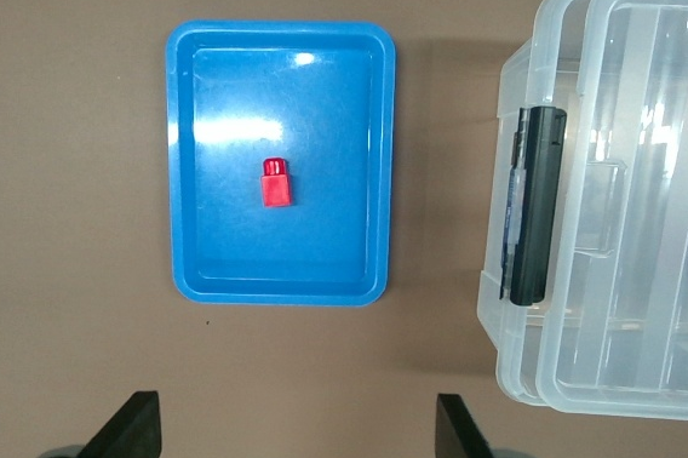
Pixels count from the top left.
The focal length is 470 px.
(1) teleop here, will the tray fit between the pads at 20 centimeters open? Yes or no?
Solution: no
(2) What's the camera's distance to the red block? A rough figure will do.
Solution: That's 56 centimeters.
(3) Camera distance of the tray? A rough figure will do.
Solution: Around 60 centimeters.
